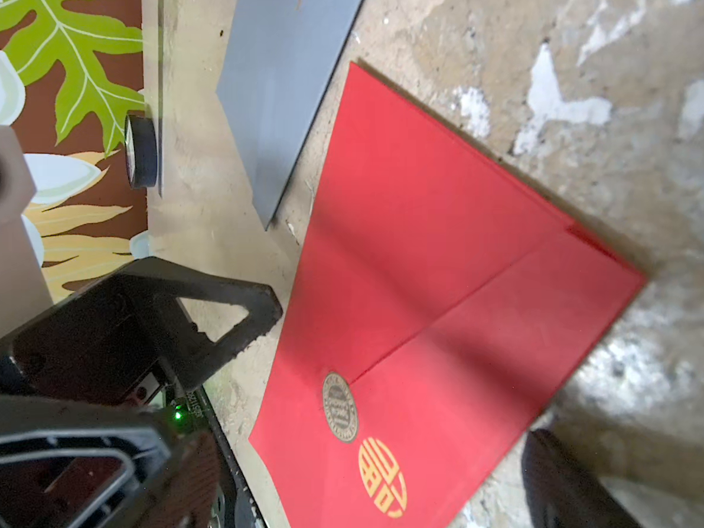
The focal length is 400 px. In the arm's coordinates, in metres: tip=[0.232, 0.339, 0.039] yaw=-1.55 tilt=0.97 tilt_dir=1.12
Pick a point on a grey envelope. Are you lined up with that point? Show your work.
Grey envelope: at (293, 19)
Going straight down, the gripper lands at: (455, 411)
Error right in the picture ≈ -0.089 m
Error up in the picture ≈ 0.128 m
Picture right, in the arm's axes = (cos(yaw), sin(yaw)) = (cos(-1.55), sin(-1.55)) = (0.021, -1.000)
Picture up, in the arm's axes = (-sin(yaw), cos(yaw)) = (1.000, 0.021)
Move = error right * picture right + error up * picture up = -0.089 * (0.021, -1.000) + 0.128 * (1.000, 0.021) = (0.126, 0.092) m
Target = tip + move = (0.232, 0.339) + (0.126, 0.092) = (0.358, 0.431) m
Distance to move = sqrt(0.126^2 + 0.092^2) = 0.156 m
Lined up (within 0.02 m)? 0.156 >= 0.02, so no
